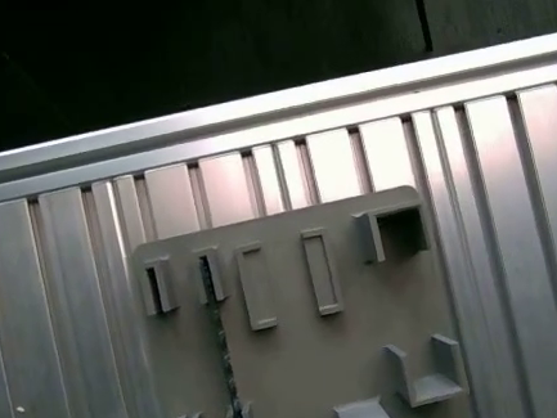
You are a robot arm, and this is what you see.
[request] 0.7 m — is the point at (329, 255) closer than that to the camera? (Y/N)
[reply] Y
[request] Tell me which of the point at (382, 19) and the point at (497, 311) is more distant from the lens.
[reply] the point at (382, 19)
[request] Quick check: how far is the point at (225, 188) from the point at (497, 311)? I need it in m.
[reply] roughly 0.215 m
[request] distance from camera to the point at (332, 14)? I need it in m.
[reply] roughly 1.273 m
